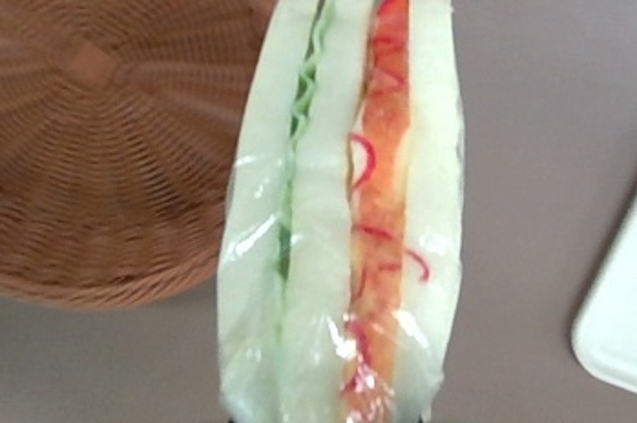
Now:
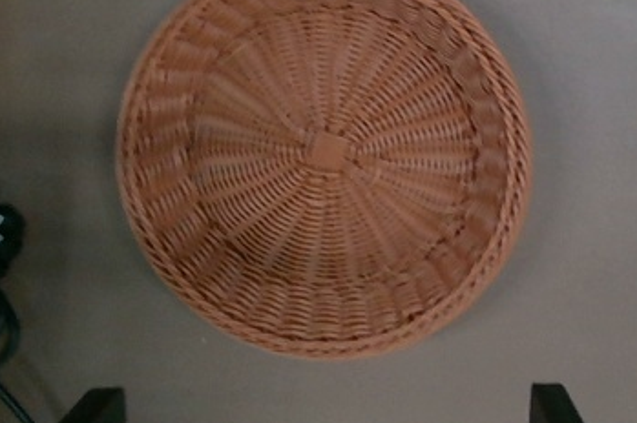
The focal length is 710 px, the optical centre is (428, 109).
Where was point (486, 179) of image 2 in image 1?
hidden
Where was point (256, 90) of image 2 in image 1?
out of view
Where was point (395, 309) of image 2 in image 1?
[110, 264]
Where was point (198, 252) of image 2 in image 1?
out of view
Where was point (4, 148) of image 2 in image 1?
out of view
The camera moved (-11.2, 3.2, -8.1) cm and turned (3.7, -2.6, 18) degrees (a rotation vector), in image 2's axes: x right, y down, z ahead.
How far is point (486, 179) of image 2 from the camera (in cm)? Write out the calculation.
In image 1: hidden, so can't triangulate
Estimated depth ≈ 52.6 cm
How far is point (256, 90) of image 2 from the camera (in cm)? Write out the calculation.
In image 1: out of view, so can't triangulate
Estimated depth ≈ 53.6 cm
